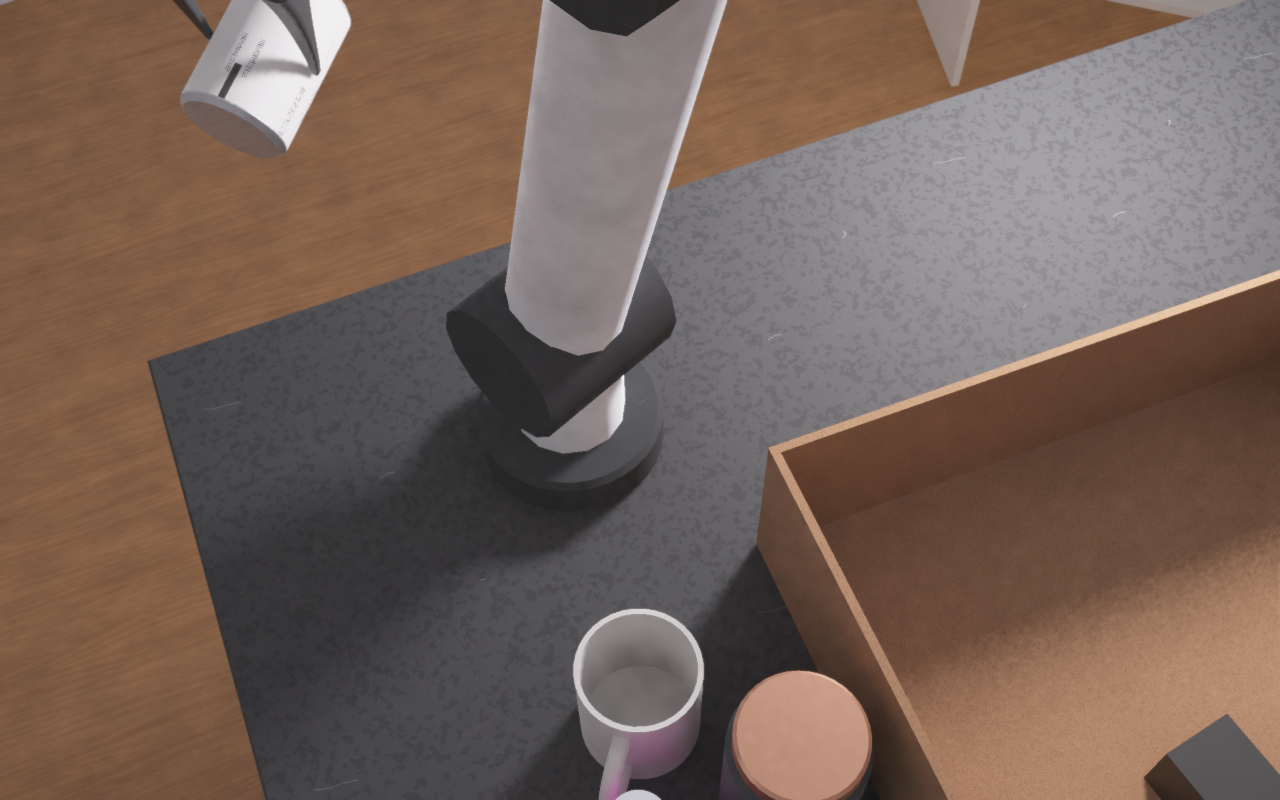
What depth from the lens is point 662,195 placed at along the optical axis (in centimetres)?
64.8

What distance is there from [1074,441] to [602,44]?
0.52 meters

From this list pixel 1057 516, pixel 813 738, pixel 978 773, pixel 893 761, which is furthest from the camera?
pixel 1057 516

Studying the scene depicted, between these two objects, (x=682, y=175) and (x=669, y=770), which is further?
(x=682, y=175)

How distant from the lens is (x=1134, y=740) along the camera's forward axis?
80.2 cm

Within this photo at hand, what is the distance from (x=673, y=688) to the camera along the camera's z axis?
2.695 feet

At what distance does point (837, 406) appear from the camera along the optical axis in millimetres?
932

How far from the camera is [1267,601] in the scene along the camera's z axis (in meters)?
0.85

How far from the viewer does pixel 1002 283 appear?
38.83 inches

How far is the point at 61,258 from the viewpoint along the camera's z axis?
222.0cm

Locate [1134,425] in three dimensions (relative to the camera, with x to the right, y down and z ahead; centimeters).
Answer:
(33.1, 1.7, 91.7)

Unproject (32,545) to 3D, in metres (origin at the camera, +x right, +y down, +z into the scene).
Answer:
(-0.860, 0.206, 1.941)

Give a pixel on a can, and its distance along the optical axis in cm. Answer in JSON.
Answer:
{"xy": [260, 76], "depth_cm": 87.5}

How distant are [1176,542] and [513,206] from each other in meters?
1.55

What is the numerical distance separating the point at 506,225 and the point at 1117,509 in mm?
1502

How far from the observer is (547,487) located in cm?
86.5

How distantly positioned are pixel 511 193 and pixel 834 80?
0.61m

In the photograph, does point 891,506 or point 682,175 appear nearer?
point 891,506
